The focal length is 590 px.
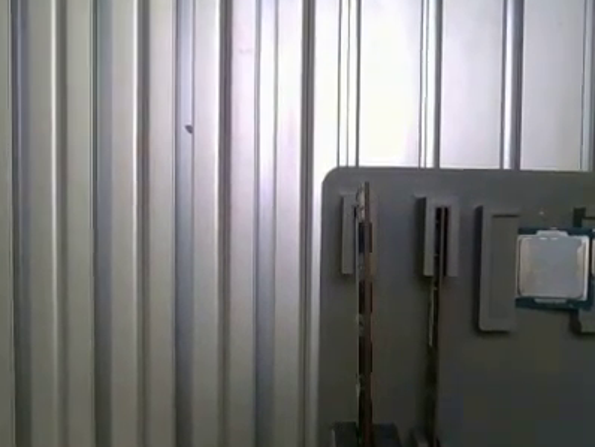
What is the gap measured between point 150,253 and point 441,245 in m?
0.138

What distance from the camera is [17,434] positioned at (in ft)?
0.951

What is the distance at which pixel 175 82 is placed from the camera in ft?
0.953

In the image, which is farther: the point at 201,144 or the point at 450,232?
the point at 201,144

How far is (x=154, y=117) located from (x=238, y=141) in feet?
0.138

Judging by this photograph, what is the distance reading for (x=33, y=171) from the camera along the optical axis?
29.2 centimetres

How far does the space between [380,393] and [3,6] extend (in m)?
0.260

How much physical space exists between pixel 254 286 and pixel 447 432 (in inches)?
4.59

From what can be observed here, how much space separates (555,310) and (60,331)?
239 millimetres

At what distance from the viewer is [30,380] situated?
29.0 cm

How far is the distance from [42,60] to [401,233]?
0.191 metres

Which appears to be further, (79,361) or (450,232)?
(79,361)

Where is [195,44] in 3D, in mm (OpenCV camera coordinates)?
(-49, -85, 290)

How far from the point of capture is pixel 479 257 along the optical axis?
27.3 centimetres

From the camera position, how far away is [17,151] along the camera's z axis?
293mm

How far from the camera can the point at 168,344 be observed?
28.8 centimetres

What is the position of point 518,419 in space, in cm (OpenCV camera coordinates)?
(10.6, 9.4, 27.4)

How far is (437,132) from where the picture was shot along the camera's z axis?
284 millimetres

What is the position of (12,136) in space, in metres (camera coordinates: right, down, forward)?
(-0.138, -0.042, 0.293)

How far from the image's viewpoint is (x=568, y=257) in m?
0.264
